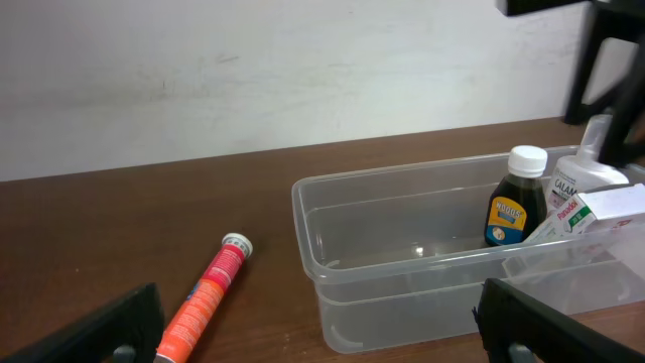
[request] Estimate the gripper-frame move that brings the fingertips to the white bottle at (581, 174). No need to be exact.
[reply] Move the gripper 241 millimeters to the right, 55 millimeters down and 206 millimeters forward.
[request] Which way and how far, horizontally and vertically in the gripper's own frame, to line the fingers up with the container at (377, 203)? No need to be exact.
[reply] The sideways and vertical offset from the gripper's axis to the container at (377, 203) is 55 millimeters to the right and 94 millimeters down.
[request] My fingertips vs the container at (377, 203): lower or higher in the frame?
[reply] The fingertips are lower in the frame.
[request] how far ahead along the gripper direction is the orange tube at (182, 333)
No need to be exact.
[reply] About 109 millimeters, forward only.
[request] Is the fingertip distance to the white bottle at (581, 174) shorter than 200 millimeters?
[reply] No.
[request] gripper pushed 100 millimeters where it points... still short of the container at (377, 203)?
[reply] Yes.
